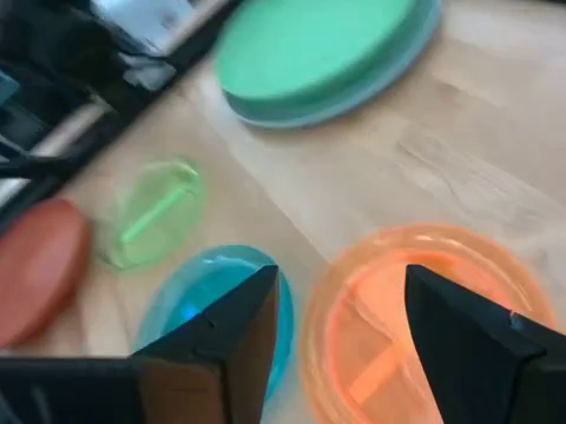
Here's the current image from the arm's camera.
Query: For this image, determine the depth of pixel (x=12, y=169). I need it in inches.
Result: ~21.3 inches
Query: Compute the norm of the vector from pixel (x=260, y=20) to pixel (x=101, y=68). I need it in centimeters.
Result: ~23.2 centimeters
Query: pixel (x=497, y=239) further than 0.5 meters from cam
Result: nope
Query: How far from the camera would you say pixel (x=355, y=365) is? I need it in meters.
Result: ~0.251 meters
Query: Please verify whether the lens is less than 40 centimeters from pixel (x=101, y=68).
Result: nope
